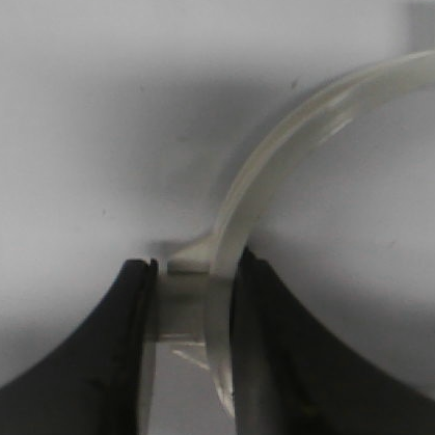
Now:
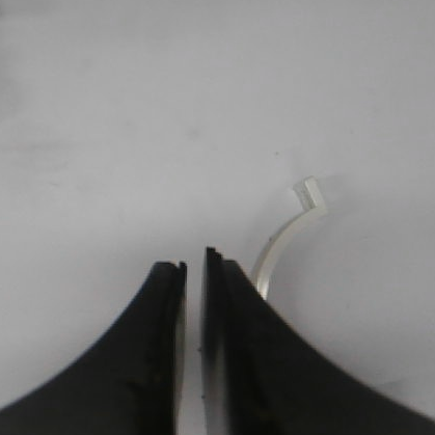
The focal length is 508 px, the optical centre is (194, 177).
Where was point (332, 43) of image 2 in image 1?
out of view
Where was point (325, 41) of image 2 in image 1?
out of view
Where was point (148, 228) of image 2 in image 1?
[75, 10]
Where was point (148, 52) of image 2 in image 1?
out of view
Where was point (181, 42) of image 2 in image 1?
out of view
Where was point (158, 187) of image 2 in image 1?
out of view
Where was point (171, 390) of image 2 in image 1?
on the gripper
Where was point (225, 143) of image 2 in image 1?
out of view
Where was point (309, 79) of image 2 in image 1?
out of view
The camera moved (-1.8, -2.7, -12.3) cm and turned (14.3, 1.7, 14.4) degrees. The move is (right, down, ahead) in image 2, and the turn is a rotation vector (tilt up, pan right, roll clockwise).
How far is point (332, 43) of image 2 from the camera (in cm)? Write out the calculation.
Match in image 1: out of view, so can't triangulate
Depth by eye ≈ 28.6 cm
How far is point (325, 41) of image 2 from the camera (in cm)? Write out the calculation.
Match in image 1: out of view, so can't triangulate
Depth by eye ≈ 28.6 cm
